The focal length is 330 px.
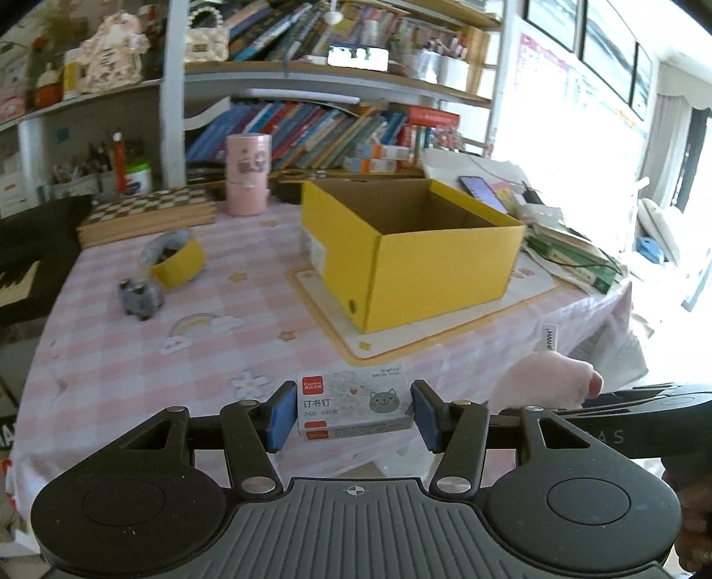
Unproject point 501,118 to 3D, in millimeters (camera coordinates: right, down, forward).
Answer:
(677, -886, 1278)

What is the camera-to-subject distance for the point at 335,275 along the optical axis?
1.340ft

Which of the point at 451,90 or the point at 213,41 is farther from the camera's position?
the point at 451,90

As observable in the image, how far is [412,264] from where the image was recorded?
13.34 inches

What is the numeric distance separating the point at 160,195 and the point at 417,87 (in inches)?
28.03

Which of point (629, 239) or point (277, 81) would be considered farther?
point (629, 239)

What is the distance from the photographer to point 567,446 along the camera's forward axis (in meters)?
0.07

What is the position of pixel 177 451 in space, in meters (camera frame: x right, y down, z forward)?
(-0.043, 0.035, 0.067)

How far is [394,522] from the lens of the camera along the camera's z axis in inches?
1.96

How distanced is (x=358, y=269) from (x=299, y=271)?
147mm

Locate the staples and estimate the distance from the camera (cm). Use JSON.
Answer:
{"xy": [354, 401], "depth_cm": 13.3}

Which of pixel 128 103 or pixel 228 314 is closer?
pixel 228 314

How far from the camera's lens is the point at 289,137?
0.78 meters

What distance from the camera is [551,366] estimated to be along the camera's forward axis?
189 mm

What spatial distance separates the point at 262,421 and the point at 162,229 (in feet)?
1.92

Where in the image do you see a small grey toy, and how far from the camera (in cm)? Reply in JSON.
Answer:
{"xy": [139, 299], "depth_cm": 32.9}

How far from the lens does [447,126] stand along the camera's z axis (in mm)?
968

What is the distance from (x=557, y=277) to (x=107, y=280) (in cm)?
78.8

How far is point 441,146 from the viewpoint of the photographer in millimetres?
934
